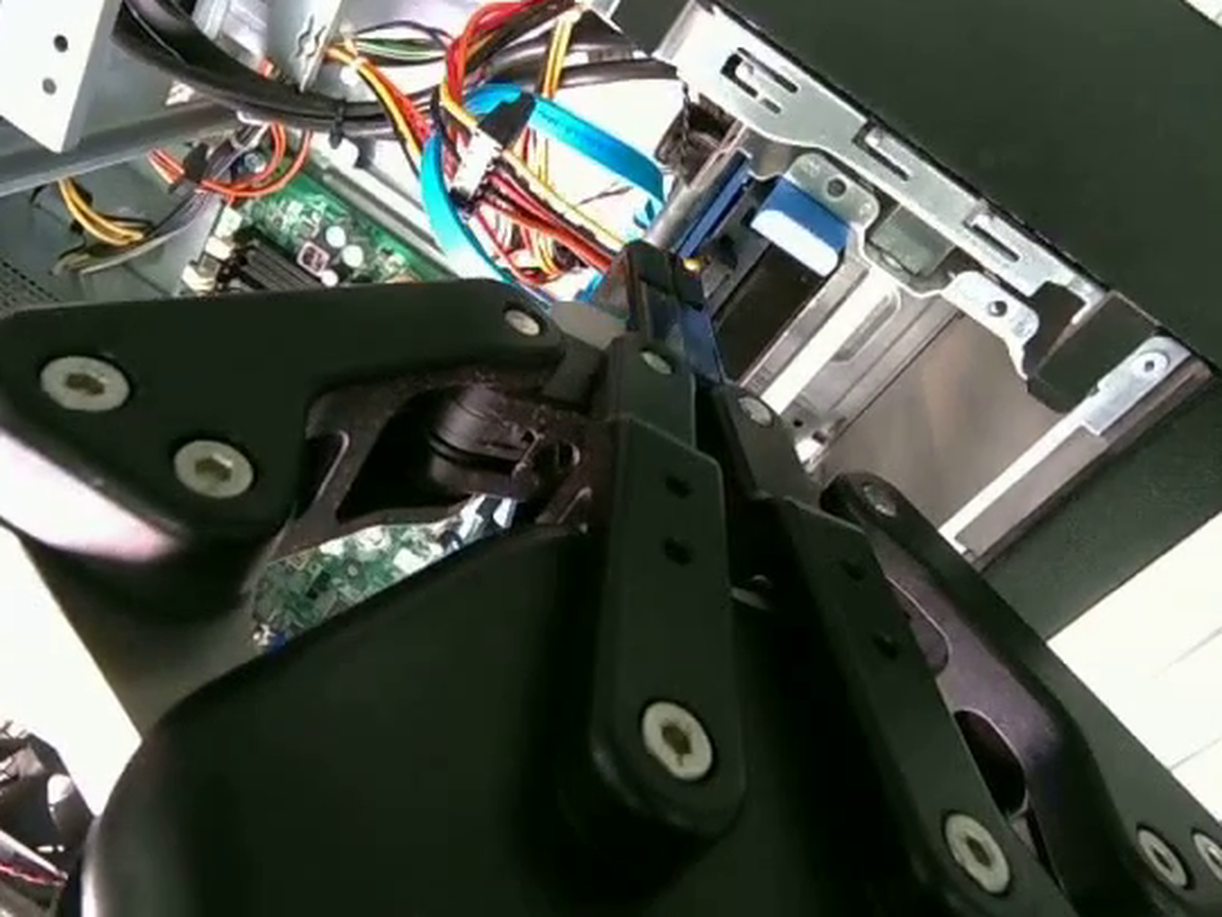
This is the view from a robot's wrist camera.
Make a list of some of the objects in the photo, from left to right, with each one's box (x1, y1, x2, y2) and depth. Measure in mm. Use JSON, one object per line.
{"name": "green circuit board", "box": [217, 177, 446, 285], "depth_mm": 346}
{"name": "green circuit board", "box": [253, 523, 448, 643], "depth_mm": 430}
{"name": "red and yellow wire bundle", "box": [328, 41, 430, 158], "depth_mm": 257}
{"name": "blue plastic latch", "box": [751, 179, 849, 276], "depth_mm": 155}

